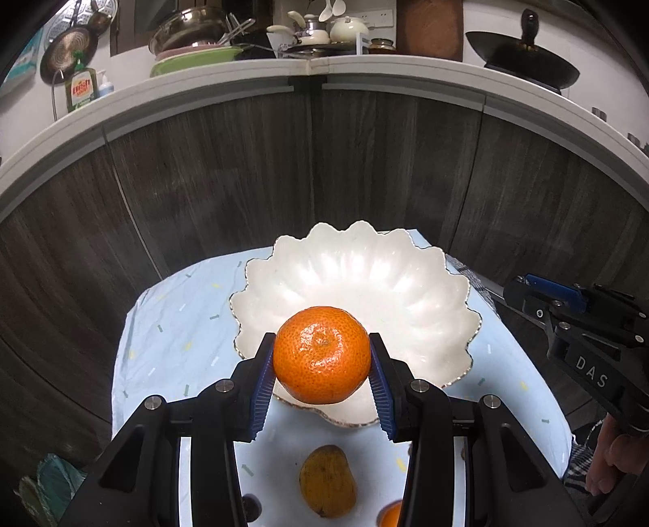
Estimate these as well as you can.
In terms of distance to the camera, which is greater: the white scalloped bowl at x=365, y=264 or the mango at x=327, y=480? The white scalloped bowl
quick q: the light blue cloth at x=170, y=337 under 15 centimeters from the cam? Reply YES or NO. NO
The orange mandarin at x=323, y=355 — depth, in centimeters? 9.0 centimeters
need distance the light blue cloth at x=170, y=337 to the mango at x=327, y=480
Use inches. 10.8 inches
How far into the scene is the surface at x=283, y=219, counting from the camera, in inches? 24.8 inches
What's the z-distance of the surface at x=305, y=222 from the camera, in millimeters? 701 millimeters
